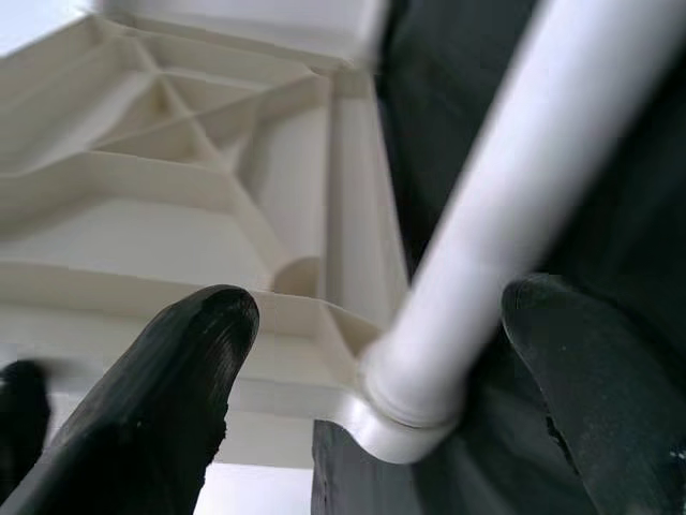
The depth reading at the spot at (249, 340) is 95 millimeters.
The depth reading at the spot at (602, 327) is 72 millimeters.
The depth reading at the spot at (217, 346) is 76 millimeters.
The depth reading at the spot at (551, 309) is 85 millimeters.
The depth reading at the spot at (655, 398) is 60 millimeters.
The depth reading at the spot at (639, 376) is 63 millimeters.
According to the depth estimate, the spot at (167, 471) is 62 millimeters from the camera.
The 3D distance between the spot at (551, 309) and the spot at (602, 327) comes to 13 millimeters.
